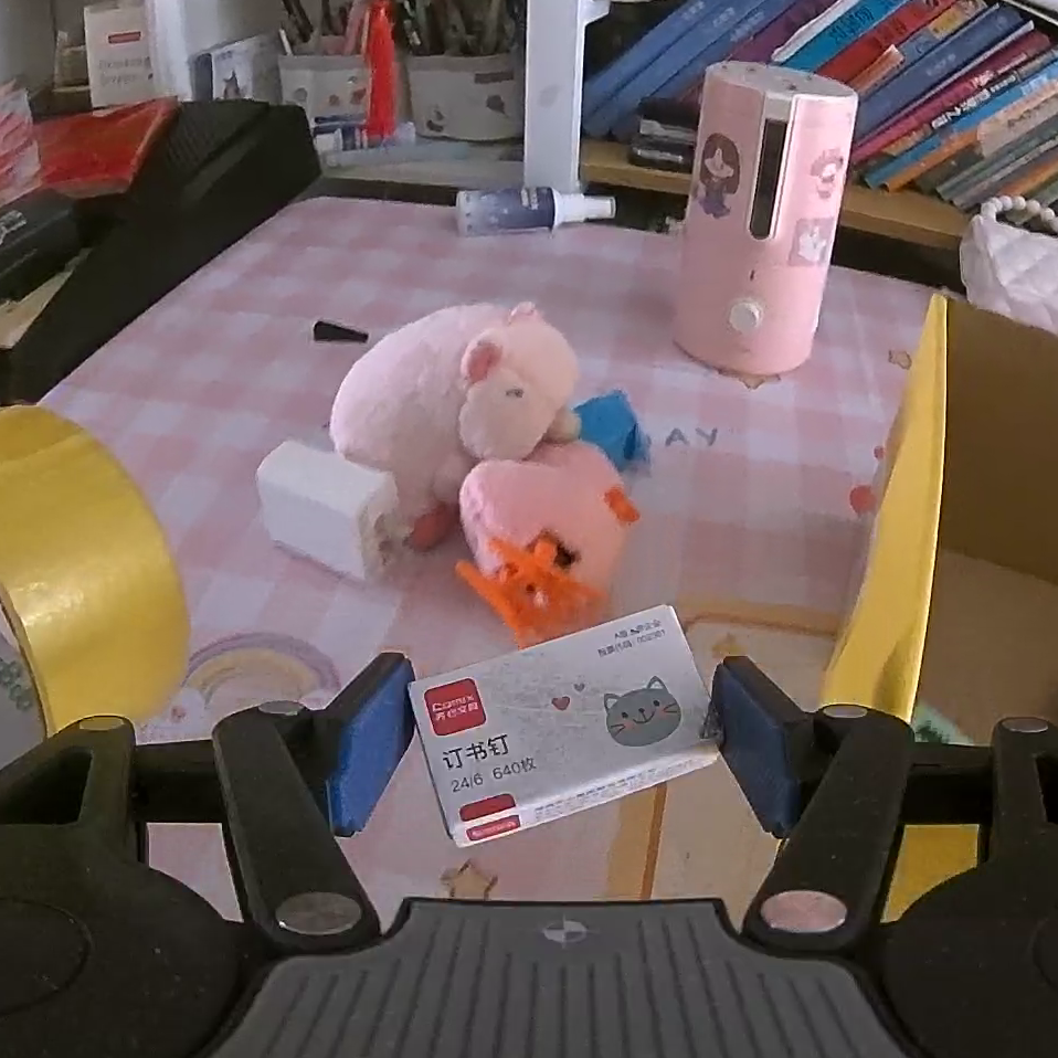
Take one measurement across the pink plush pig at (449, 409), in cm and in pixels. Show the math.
Physical size ≈ 8.7 cm
Endpoints: (374, 467), (555, 329)
Size in the image = √((555 - 374)² + (467 - 329)²) = 228 px
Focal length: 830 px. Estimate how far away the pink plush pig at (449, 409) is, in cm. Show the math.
Depth = focal length × physical size / size in the image = 830 × 8.7 / 228 = 31.7 cm
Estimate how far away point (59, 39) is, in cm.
82.1
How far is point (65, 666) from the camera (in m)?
0.139
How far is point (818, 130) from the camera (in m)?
0.365
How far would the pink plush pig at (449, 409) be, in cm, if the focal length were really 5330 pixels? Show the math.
Depth = focal length × physical size / size in the image = 5330 × 8.7 / 228 = 203.4 cm
